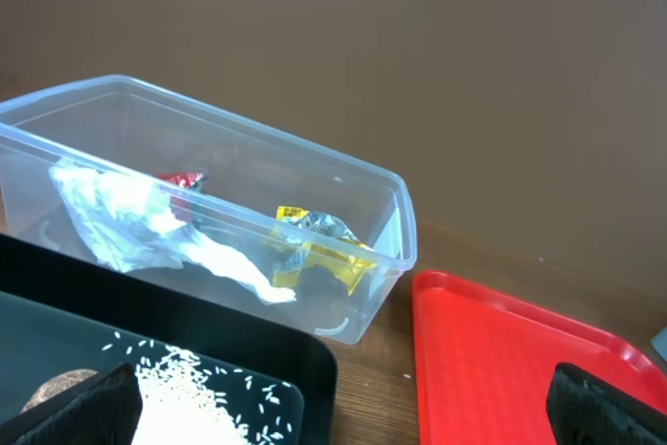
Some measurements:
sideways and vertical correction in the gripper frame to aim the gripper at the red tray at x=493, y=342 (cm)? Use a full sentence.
It's 14.7 cm right and 21.2 cm down in the gripper's frame.

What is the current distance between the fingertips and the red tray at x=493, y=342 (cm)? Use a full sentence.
Right now, the red tray at x=493, y=342 is 36.9 cm from the gripper tips.

